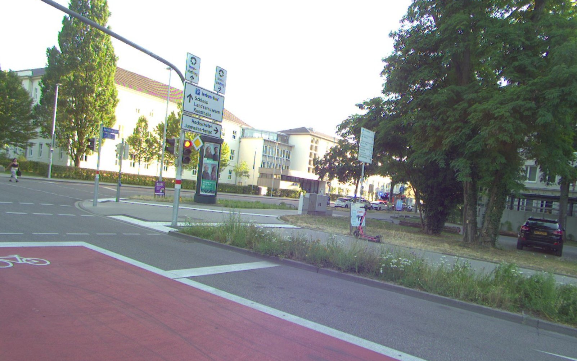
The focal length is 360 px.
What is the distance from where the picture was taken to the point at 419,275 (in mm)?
7342

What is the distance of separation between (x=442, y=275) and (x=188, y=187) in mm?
43315

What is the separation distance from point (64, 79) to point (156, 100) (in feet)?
72.2

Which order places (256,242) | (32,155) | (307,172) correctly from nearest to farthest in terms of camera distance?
(256,242), (32,155), (307,172)

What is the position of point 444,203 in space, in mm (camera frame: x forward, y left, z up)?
(20096, -9047, -1296)

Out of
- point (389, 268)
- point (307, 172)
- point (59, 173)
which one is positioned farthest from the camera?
point (307, 172)

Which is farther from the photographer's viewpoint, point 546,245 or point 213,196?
point 213,196

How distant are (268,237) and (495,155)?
8.86m

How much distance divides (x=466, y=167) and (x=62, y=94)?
40884 millimetres

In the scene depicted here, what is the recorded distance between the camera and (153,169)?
60.9 m

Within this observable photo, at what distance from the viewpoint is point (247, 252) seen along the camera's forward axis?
9.22 meters

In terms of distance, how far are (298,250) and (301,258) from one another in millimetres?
223

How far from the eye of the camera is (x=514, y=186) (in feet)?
42.7

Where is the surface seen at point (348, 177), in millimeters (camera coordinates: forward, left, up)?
(36576, -6299, 282)

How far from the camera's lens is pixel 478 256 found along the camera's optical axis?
10817 millimetres

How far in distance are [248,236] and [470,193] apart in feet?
36.1

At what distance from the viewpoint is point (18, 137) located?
40081 mm

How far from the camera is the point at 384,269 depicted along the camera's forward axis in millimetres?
7573

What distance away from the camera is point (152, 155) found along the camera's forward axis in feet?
154

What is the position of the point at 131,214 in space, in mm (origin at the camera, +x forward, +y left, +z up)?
(14959, 6464, -1361)

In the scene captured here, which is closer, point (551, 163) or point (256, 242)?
point (256, 242)

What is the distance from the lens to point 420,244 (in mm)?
12748
